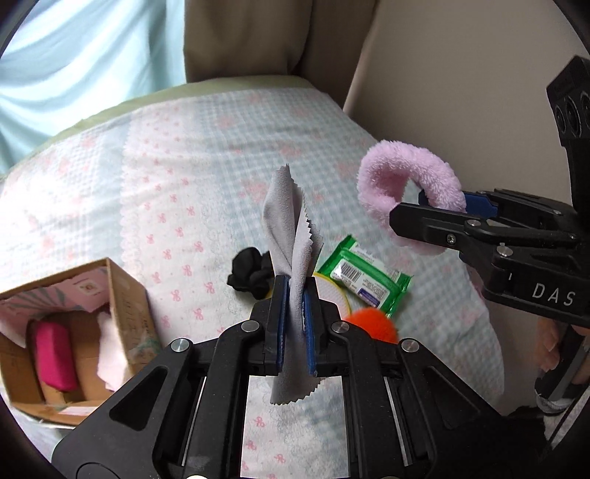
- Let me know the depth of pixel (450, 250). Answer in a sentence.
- I'd say 34.7 cm.
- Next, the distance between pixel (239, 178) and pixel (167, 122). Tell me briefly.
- 25.0 cm or so.
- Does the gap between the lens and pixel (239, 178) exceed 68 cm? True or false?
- False
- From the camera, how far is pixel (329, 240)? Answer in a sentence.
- Its depth is about 32.7 cm.
